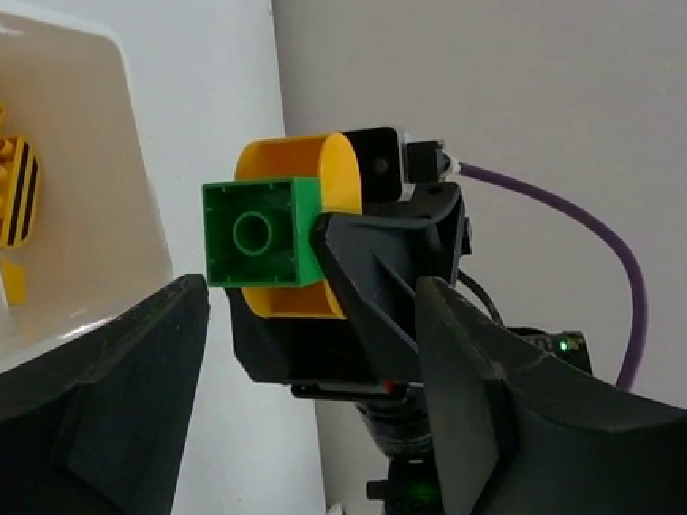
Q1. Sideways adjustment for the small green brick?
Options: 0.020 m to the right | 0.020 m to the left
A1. 0.020 m to the left

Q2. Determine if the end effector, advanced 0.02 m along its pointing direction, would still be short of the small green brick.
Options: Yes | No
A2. Yes

